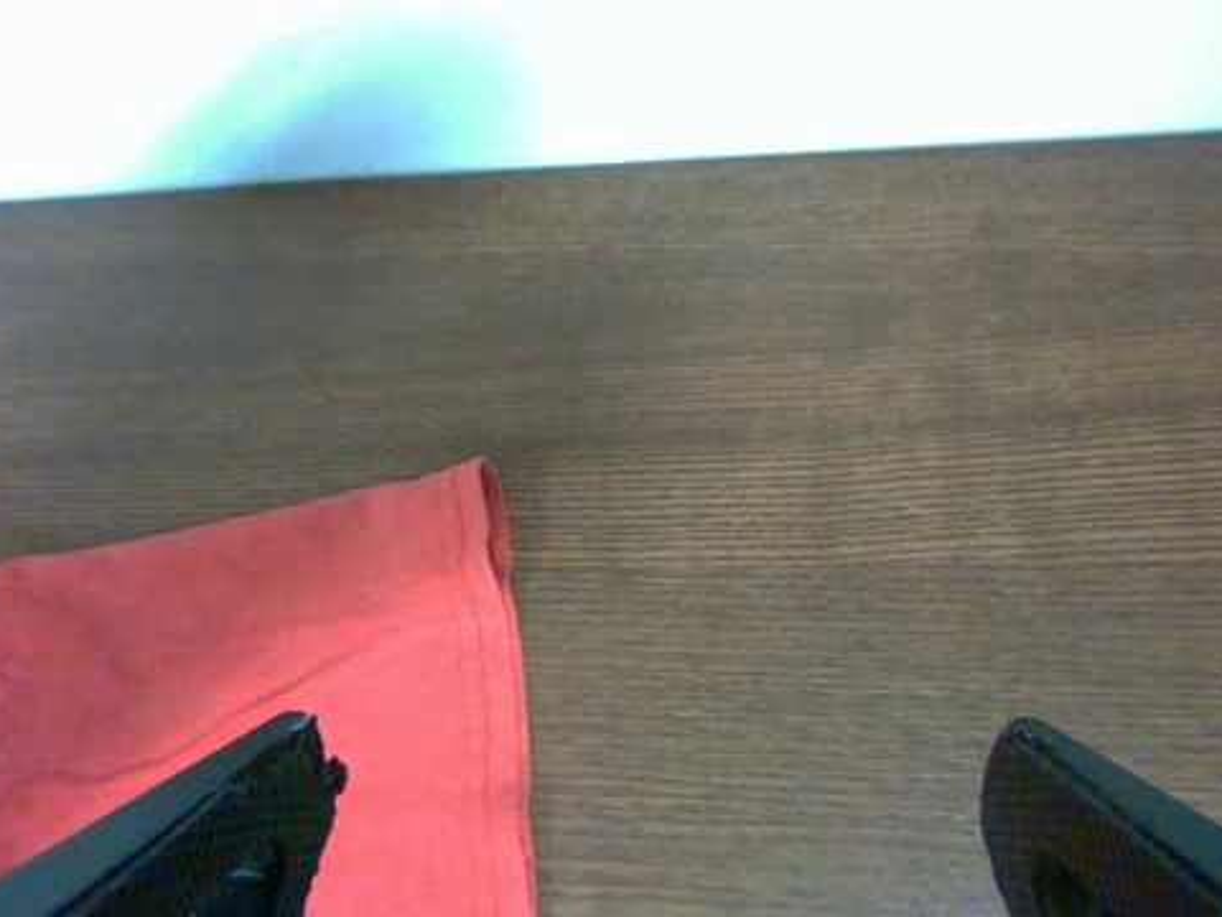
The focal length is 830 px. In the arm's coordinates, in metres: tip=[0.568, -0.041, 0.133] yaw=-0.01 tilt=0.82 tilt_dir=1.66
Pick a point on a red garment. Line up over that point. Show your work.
Red garment: pixel (62, 673)
Where the gripper would land: (708, 778)
Offset right in the image: about -0.201 m
Offset up in the image: about 0.028 m
Image right, in the arm's axes = (cos(yaw), sin(yaw)) = (cos(-0.01), sin(-0.01)) = (1.000, -0.010)
Image up, in the arm's axes = (-sin(yaw), cos(yaw)) = (0.010, 1.000)
Move = offset right * image right + offset up * image up = -0.201 * (1.000, -0.010) + 0.028 * (0.010, 1.000) = (-0.201, 0.030) m
Target = tip + move = (0.568, -0.041) + (-0.201, 0.030) = (0.367, -0.011) m
Length of the move = sqrt((-0.201)^2 + 0.030^2) = 0.203 m
Already lined up (within 0.02 m)? 0.203 >= 0.02, so no
